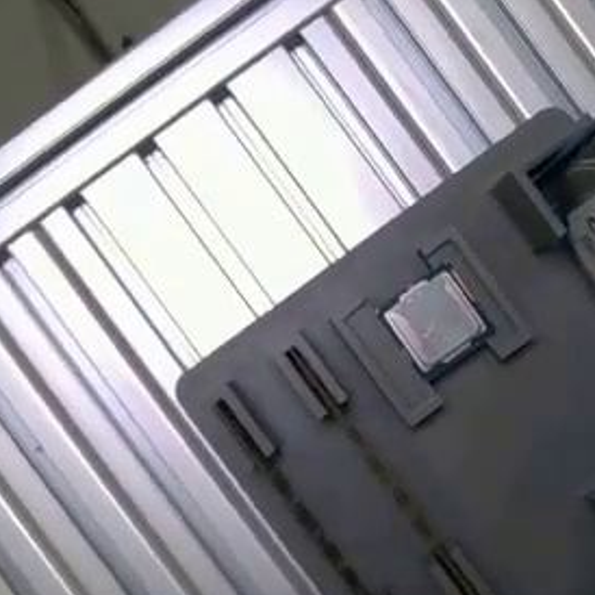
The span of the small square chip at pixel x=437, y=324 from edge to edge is 3.3 cm.
